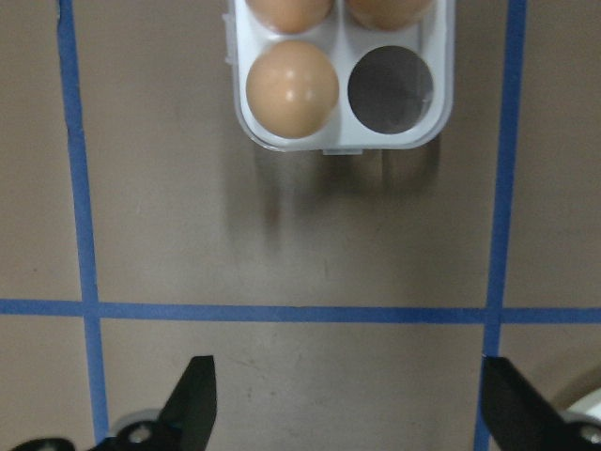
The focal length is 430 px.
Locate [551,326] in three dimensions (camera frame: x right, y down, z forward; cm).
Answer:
(14.4, 5.9, 25.3)

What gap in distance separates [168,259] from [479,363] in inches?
7.62

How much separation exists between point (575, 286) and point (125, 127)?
0.268 meters

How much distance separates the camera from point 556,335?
254mm

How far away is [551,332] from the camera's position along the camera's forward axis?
9.99 inches

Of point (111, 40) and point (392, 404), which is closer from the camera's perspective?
point (111, 40)

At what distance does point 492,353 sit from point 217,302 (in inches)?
6.54

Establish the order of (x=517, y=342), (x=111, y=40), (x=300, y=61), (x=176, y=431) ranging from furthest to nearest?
(x=517, y=342) → (x=111, y=40) → (x=300, y=61) → (x=176, y=431)

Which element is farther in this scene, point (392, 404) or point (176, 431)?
point (392, 404)

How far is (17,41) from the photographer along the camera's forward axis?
23.0 centimetres

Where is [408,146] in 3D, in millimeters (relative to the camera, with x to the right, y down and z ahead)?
(49, -37, 204)

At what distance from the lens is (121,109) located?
0.235 metres

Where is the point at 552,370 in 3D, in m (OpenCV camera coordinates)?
(0.148, 0.086, 0.258)

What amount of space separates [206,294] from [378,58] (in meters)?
0.158

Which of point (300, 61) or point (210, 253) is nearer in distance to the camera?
point (300, 61)

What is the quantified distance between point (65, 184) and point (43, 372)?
0.394 ft

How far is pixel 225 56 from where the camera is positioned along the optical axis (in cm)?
23.0

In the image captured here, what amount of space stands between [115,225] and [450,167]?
19.0cm

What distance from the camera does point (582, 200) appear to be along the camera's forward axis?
0.239 meters

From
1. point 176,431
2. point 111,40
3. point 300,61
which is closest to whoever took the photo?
point 176,431

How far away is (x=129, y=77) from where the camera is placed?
9.13 inches

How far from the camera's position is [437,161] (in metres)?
0.237

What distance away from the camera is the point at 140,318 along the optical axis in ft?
0.848
